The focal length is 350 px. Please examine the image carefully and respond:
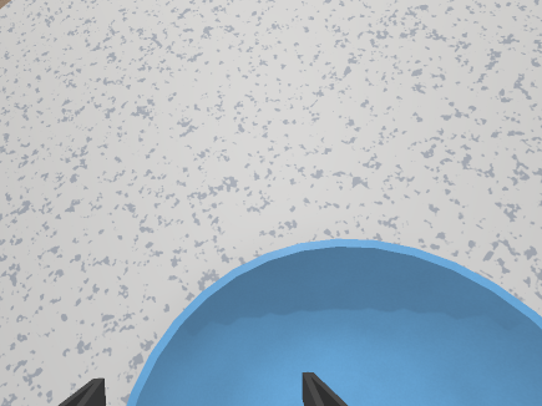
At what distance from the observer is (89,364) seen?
0.482 ft

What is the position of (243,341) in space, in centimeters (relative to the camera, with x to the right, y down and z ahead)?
(-1.1, 5.5, 13.7)

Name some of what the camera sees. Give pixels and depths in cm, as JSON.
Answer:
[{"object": "bowl", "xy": [389, 361], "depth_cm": 14.3}]

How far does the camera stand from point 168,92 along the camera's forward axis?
0.211 metres

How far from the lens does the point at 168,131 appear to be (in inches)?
7.83

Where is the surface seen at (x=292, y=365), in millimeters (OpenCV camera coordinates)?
(8, 67, 143)

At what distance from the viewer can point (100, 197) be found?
0.182 meters

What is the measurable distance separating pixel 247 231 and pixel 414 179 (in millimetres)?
86

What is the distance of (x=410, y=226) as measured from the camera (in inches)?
6.76

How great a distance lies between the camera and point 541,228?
170 millimetres

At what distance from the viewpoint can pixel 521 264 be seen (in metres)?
0.163

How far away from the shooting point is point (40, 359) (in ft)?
0.485

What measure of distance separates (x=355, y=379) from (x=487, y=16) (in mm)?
219

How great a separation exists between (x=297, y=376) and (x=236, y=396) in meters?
0.026
